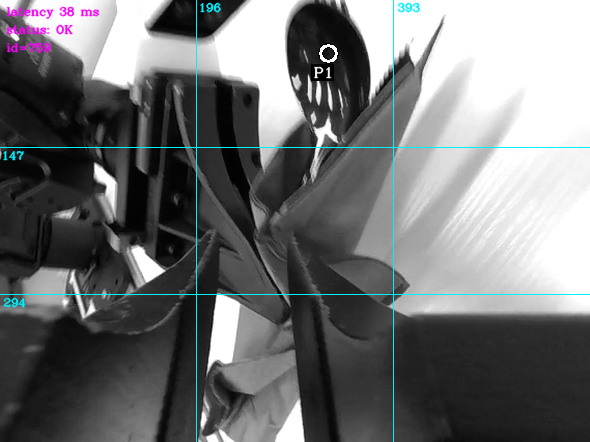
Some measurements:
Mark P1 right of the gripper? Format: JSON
{"estimate": true}

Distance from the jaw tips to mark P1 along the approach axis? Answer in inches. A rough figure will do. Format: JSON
{"estimate_in": 2}

